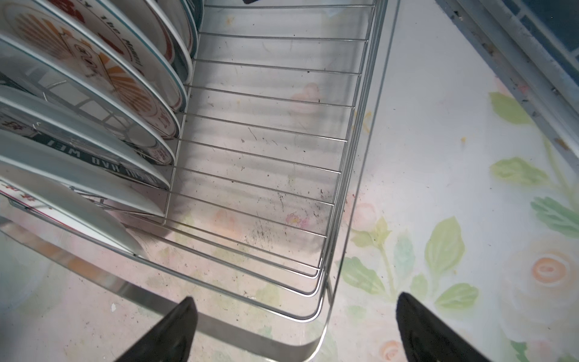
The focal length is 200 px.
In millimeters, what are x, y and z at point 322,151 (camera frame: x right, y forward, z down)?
(32, 229, -39)

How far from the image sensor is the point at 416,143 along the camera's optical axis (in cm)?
20.6

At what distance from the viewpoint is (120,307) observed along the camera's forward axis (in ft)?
0.985

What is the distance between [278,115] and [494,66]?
8.69 inches

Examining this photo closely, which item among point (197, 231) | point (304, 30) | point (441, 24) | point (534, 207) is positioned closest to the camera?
point (534, 207)

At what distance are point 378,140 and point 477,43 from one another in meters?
0.128

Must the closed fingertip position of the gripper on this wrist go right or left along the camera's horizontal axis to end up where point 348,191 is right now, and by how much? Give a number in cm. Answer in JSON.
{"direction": "right", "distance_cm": 6.0}

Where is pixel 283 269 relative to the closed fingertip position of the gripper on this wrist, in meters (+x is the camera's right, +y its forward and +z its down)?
(-0.012, 0.143, 0.037)

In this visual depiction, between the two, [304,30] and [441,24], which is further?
[304,30]

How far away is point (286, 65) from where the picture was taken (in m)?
0.243

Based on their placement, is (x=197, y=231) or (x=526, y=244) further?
(x=197, y=231)

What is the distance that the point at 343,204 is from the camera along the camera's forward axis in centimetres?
22.0

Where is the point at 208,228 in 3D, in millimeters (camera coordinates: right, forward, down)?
(-111, 264, 47)

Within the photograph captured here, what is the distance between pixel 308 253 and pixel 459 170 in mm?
169

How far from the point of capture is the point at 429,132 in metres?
0.203

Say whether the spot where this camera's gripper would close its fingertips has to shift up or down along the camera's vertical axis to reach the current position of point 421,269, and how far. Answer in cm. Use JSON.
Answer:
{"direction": "down", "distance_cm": 2.3}

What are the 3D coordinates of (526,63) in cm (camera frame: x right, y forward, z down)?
(23.8, 20.8, -12.2)

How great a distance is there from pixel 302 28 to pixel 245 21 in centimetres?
7.8

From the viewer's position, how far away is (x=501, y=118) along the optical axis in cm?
18.8

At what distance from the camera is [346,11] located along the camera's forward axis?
22.7 cm

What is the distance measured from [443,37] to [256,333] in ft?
1.185

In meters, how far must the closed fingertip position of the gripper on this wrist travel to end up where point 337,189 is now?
0.147

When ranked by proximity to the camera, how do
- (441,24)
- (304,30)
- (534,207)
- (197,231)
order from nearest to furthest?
(534,207) → (441,24) → (304,30) → (197,231)

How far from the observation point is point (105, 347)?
30.6 cm

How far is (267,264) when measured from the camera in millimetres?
243

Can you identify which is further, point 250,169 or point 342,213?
point 250,169

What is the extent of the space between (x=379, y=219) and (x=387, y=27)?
0.191 meters
